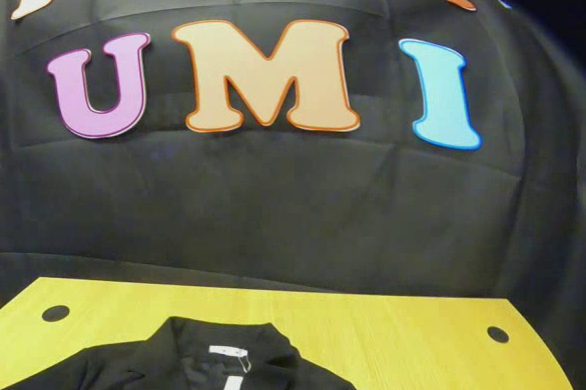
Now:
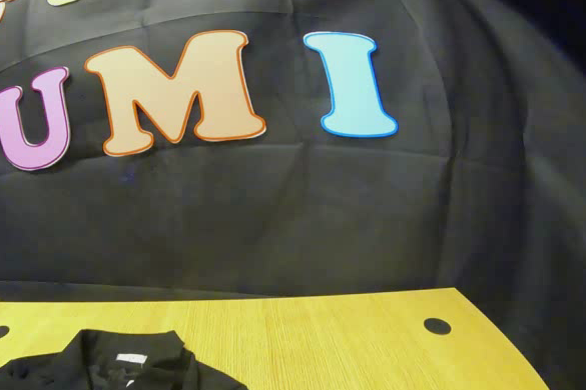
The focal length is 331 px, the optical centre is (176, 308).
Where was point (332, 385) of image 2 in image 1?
[425, 387]
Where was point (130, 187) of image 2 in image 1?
[208, 166]
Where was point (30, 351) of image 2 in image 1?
[104, 337]
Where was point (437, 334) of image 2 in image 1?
[498, 342]
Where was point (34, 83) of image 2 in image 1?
[107, 47]
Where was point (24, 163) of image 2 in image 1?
[86, 130]
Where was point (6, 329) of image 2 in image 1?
[65, 310]
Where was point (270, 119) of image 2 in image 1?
[364, 116]
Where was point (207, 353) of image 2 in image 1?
[303, 348]
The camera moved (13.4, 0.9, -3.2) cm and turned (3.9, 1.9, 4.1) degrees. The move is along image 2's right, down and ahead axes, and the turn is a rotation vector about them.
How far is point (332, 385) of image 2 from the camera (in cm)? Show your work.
In image 1: (425, 387)
Lens distortion: too large to triangulate
Depth ≈ 37.0 cm
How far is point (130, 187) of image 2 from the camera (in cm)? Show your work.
In image 1: (208, 166)
Lens distortion: too large to triangulate
Depth ≈ 72.2 cm
